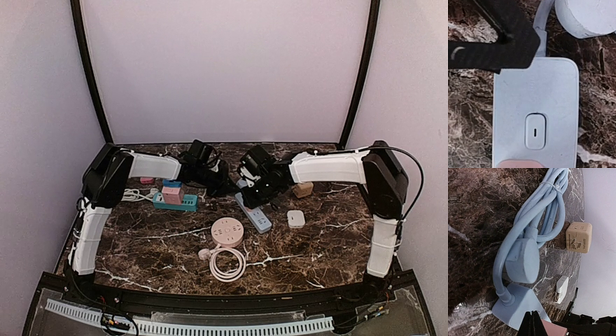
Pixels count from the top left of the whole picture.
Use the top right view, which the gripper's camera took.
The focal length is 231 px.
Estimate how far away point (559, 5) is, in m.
0.110
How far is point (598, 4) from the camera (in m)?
0.106
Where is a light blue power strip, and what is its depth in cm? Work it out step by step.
Position in the image: (536, 93)
Endpoints: (492, 134), (577, 136)
Apparent size = √((577 − 492)² + (136 − 134)²) = 85 px
Actual size ≈ 4.3 cm
Depth = focal length × actual size ÷ apparent size = 231 × 4.3 ÷ 85 = 11.7 cm
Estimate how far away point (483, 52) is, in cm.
8.3
